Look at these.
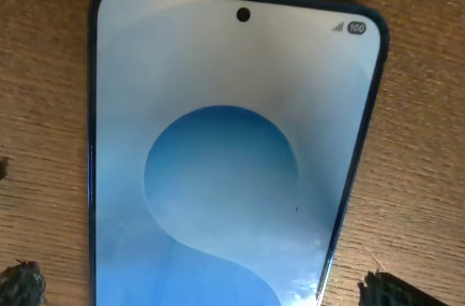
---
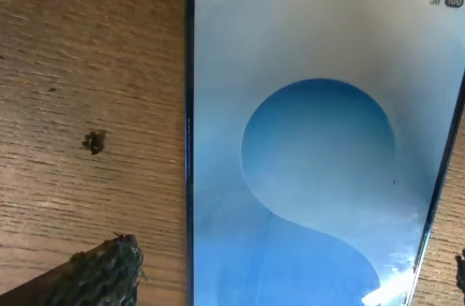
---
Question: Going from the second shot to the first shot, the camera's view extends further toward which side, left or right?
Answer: right

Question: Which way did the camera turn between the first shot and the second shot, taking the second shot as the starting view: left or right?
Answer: right

